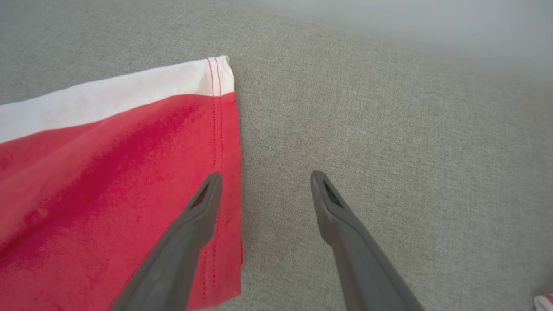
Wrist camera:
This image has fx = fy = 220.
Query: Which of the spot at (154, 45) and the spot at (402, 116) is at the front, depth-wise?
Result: spot at (402, 116)
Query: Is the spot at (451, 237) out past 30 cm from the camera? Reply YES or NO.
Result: NO
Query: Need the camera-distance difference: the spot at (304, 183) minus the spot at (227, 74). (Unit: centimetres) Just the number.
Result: -3.2
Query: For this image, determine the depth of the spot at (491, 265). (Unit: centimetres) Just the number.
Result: 13.7
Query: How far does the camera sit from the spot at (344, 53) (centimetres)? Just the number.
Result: 20.4
